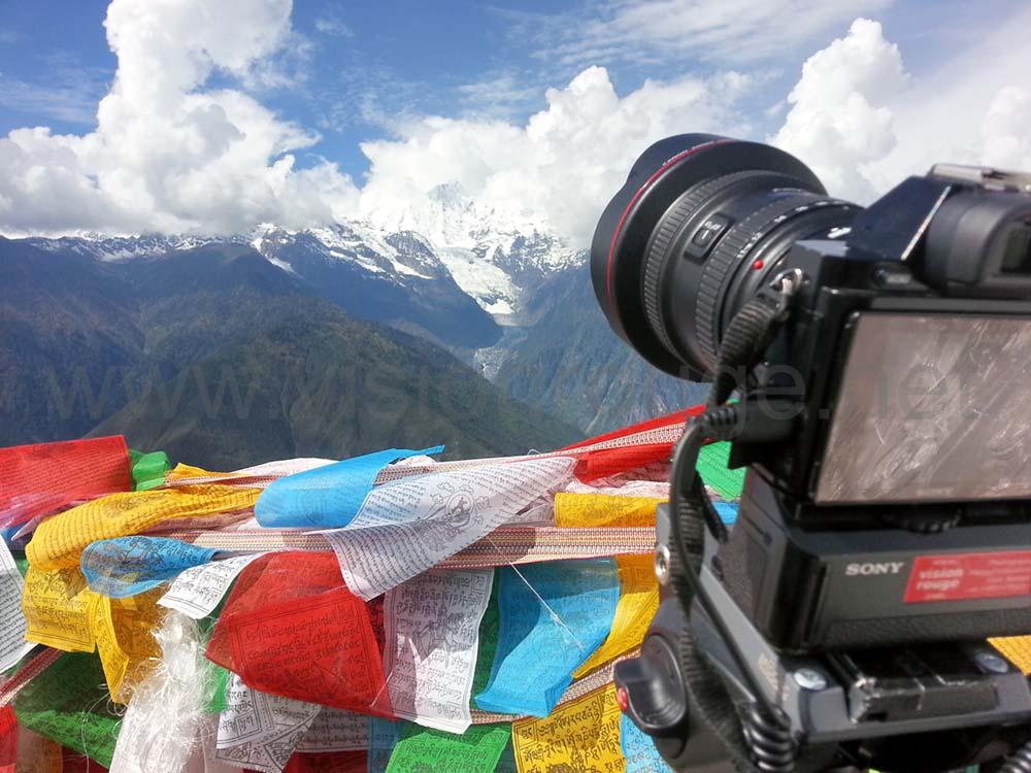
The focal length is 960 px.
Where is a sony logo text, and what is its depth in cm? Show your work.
Location: (874, 568)
Opposite edges: (844, 570), (904, 565)
Size in the image = √((904 - 844)² + (570 - 565)²) = 60 px
Physical size ≈ 1.7 cm
Depth = focal length · physical size / size in the image = 960 · 1.7 / 60 = 27.2 cm
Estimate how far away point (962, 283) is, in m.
0.26
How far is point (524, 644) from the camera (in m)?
0.47
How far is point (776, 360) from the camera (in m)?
0.27
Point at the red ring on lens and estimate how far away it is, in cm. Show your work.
Location: (636, 199)
Opposite edges: (605, 290), (714, 139)
Size in the image = √((714 - 605)² + (290 - 139)²) = 186 px
Physical size ≈ 7.1 cm
Depth = focal length · physical size / size in the image = 960 · 7.1 / 186 = 36.6 cm
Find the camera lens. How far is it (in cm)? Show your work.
Location: (700, 241)
Opposite edges: (613, 328), (789, 155)
Size in the image = √((789 - 613)² + (328 - 155)²) = 247 px
Physical size ≈ 9.1 cm
Depth = focal length · physical size / size in the image = 960 · 9.1 / 247 = 35.4 cm
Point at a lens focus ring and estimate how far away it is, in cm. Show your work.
Location: (672, 231)
Opposite edges: (645, 315), (744, 171)
Size in the image = √((744 - 645)² + (315 - 171)²) = 175 px
Physical size ≈ 6.5 cm
Depth = focal length · physical size / size in the image = 960 · 6.5 / 175 = 35.7 cm
